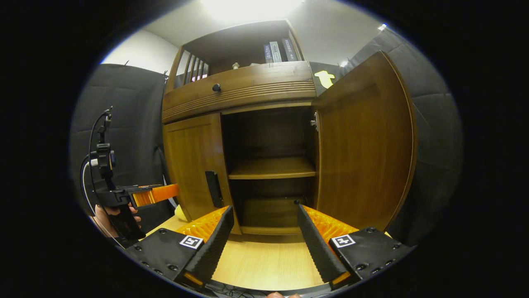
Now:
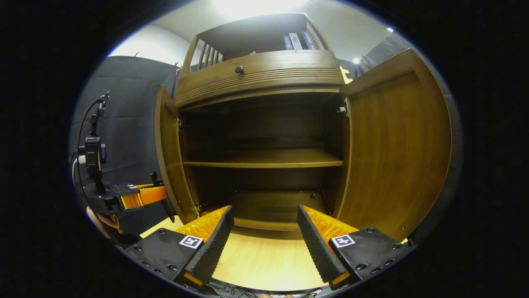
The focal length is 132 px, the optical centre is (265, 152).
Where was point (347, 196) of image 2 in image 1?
[321, 204]
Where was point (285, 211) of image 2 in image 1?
[274, 217]
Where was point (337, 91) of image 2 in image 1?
[309, 104]
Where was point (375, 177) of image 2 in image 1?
[339, 190]
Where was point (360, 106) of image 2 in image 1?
[326, 120]
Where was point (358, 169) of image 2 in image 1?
[327, 180]
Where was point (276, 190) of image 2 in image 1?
[263, 196]
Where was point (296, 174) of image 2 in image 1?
[281, 181]
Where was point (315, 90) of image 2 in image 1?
[287, 105]
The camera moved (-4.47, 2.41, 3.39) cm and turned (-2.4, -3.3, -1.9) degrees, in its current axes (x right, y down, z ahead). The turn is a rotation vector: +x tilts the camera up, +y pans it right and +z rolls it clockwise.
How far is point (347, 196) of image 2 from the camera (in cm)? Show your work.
Match in image 1: (321, 204)
Lens distortion: too large to triangulate
Estimated depth ≈ 27.2 cm
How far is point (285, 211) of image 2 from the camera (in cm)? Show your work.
Match in image 1: (274, 217)
Lens distortion: too large to triangulate
Estimated depth ≈ 52.9 cm
